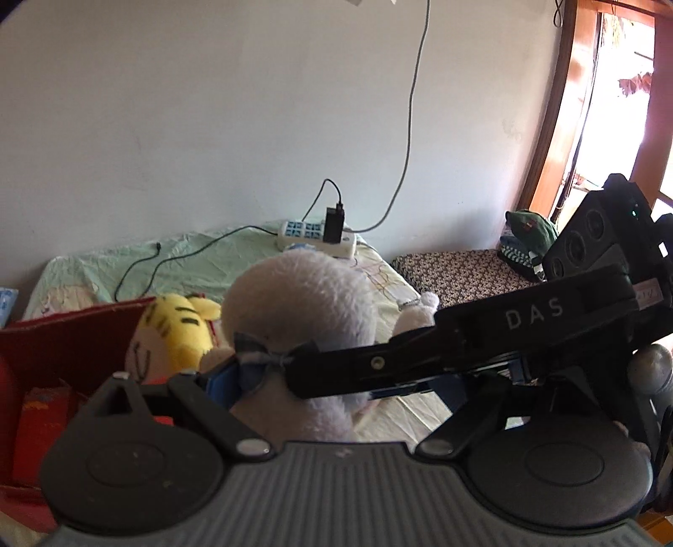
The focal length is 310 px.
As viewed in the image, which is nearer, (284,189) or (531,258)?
(284,189)

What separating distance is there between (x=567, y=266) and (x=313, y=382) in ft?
0.512

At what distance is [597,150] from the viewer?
4.089 feet

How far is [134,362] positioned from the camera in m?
0.216

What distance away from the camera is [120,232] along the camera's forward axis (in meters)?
0.553

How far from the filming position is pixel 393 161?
821 millimetres

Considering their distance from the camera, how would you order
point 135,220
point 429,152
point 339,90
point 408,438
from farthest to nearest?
point 429,152 → point 339,90 → point 135,220 → point 408,438

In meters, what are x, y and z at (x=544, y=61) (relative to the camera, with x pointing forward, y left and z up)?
(0.844, -0.804, 0.880)

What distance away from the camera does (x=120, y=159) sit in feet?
1.561

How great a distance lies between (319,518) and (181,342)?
0.212 metres

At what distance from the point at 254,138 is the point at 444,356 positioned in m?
0.653

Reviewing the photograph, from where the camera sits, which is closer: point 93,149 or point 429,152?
point 93,149

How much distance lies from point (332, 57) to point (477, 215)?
0.824 meters

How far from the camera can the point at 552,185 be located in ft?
4.033

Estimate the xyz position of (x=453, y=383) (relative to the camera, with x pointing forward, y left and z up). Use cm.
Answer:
(10.5, -3.9, -3.8)

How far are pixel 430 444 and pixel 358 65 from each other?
30.25 inches

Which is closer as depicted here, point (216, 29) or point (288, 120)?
point (216, 29)

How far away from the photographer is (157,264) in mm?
534

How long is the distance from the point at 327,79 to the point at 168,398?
71.3 centimetres

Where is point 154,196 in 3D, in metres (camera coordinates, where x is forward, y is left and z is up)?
(0.560, 0.409, 0.174)

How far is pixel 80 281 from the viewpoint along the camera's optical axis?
44.2 cm

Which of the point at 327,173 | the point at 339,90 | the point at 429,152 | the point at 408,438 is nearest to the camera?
the point at 408,438

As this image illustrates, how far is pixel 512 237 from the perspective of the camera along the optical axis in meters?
1.081
